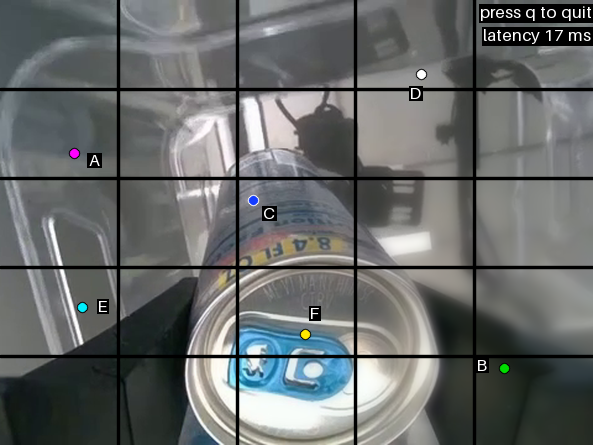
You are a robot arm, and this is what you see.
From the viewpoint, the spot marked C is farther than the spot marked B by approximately 4.2 cm.
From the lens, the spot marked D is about 19.6 cm away.
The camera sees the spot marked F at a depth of 7.8 cm.
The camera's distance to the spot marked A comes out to 21.6 cm.
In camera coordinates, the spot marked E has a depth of 23.4 cm.
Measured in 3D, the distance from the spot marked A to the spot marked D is 18.8 cm.
